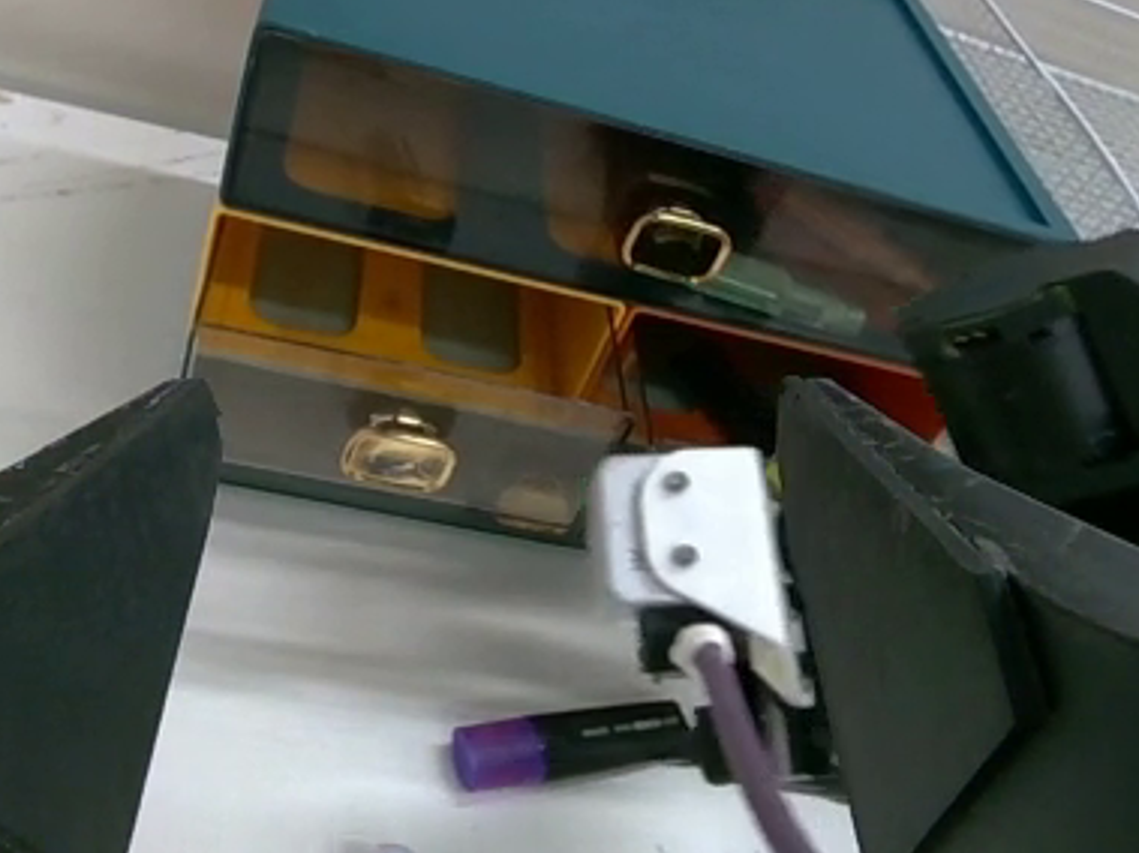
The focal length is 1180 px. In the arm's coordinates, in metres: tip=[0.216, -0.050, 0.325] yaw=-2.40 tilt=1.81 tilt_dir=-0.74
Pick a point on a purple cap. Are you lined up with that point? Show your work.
Purple cap: at (497, 755)
Going straight down, the gripper lands: below the image
Error right in the image: about 0.092 m
Error up in the image: about 0.145 m
Image right, in the arm's axes = (cos(yaw), sin(yaw)) = (cos(-2.40), sin(-2.40)) = (-0.737, -0.675)
Image up, in the arm's axes = (-sin(yaw), cos(yaw)) = (0.675, -0.737)
Move = error right * image right + error up * image up = 0.092 * (-0.737, -0.675) + 0.145 * (0.675, -0.737) = (0.030, -0.169) m
New position = tip + move = (0.216, -0.050) + (0.030, -0.169) = (0.246, -0.219) m
Distance to move = sqrt(0.030^2 + (-0.169)^2) = 0.172 m
Lined up (within 0.02 m)? 0.172 >= 0.02, so no
